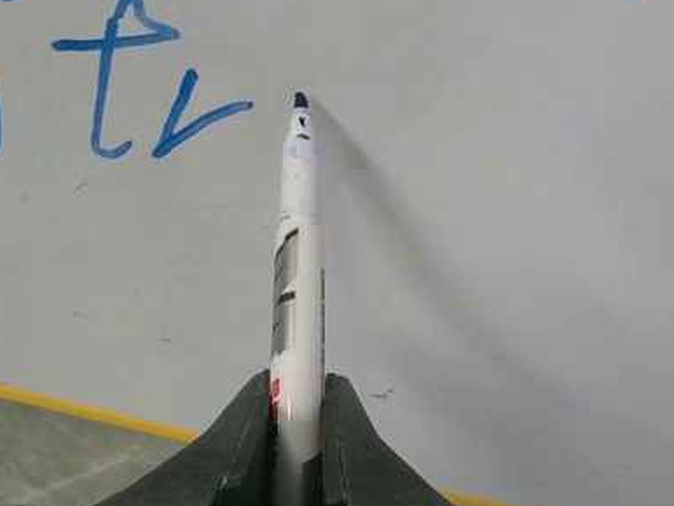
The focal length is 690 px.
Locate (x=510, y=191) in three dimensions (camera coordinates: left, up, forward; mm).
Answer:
(-40, 14, 160)

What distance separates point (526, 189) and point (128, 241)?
0.332 ft

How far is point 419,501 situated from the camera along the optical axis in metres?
0.083

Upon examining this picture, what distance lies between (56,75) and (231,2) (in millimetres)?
45

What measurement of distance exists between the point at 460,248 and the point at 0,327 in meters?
0.137

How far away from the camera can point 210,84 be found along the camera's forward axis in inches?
6.03

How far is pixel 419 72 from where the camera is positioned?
14.7 centimetres

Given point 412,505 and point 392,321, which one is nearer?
point 412,505

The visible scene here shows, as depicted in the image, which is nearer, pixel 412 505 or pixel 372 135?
pixel 412 505

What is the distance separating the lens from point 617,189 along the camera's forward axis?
0.517 ft

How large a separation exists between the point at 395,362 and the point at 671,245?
0.251 feet

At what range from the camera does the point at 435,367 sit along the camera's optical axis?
0.192m

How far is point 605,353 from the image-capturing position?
0.183 meters

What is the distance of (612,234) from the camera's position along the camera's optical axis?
0.536 feet

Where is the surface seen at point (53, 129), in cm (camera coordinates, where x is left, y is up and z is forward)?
(6.7, 2.9, 16.3)

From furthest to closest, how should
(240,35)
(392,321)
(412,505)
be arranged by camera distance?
(392,321) → (240,35) → (412,505)

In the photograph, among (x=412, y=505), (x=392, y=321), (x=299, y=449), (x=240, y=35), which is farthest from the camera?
(x=392, y=321)

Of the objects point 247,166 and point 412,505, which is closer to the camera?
point 412,505

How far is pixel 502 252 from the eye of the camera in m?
0.168

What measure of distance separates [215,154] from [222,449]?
0.268 ft

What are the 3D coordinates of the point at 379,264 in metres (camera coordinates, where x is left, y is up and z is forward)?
(-0.011, -0.003, 0.174)

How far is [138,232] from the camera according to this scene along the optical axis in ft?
0.587

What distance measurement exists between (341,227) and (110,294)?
0.230ft
